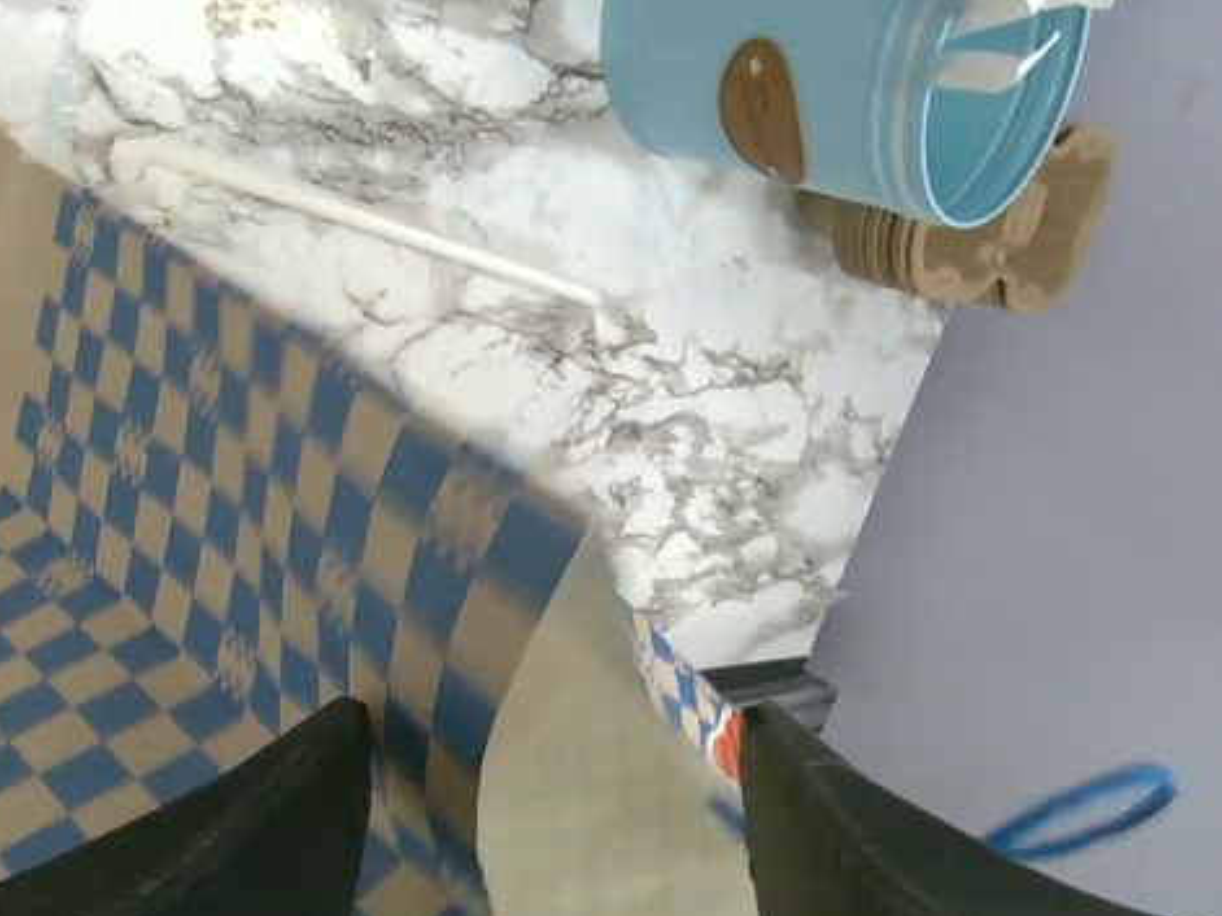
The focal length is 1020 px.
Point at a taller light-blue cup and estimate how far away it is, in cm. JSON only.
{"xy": [779, 66], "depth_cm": 36.2}
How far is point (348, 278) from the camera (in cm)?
38.9
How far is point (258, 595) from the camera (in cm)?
18.0
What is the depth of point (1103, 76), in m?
0.691
